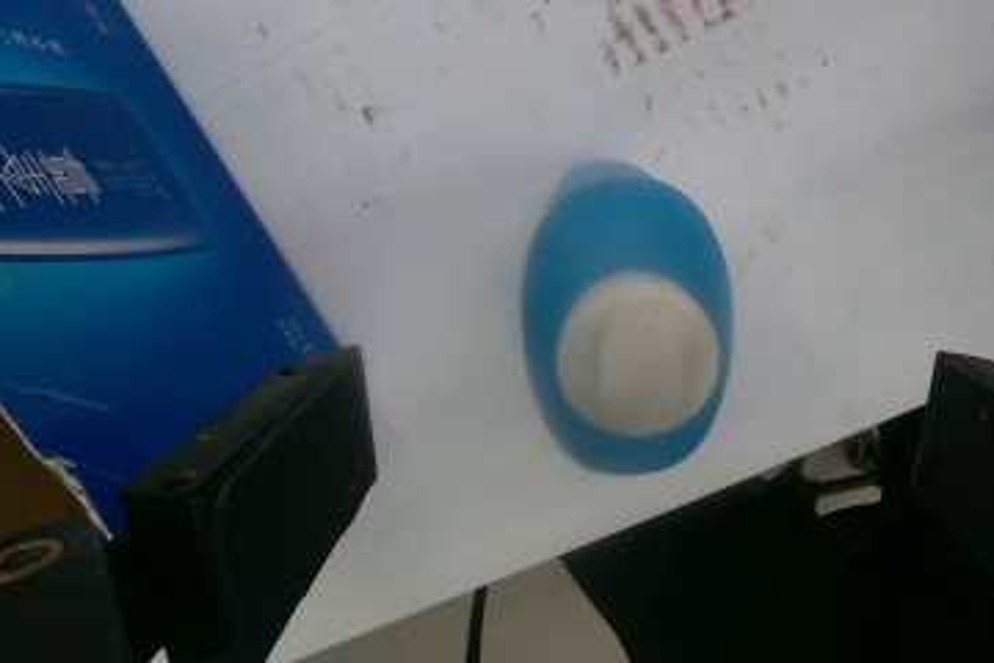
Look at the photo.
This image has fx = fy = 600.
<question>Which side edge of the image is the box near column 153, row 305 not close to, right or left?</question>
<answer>right</answer>
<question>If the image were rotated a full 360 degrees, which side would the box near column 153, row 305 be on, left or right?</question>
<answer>left</answer>
